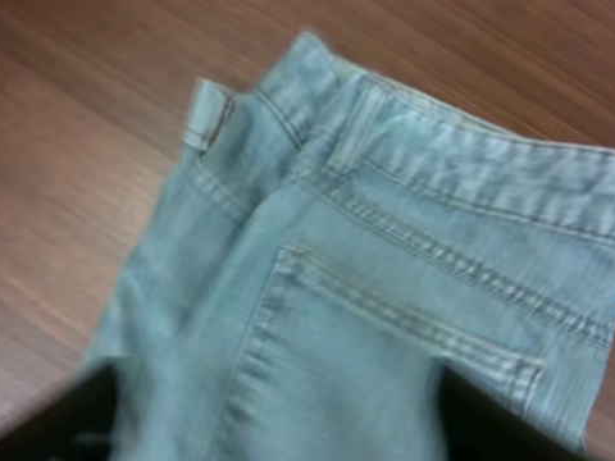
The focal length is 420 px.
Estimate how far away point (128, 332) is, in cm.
21.5
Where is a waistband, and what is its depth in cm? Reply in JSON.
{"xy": [575, 190], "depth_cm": 24.8}
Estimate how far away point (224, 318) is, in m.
0.214
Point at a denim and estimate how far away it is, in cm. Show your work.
Location: (385, 238)
Edges: (149, 223), (598, 388)
Span in the image = √((598 - 149)² + (388 - 223)²) = 478 px
Real span ≈ 27.2 cm
Distance from the camera = focal length · real span / span in the image = 420 · 27.2 / 478 = 23.9 cm
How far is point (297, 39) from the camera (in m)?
0.243
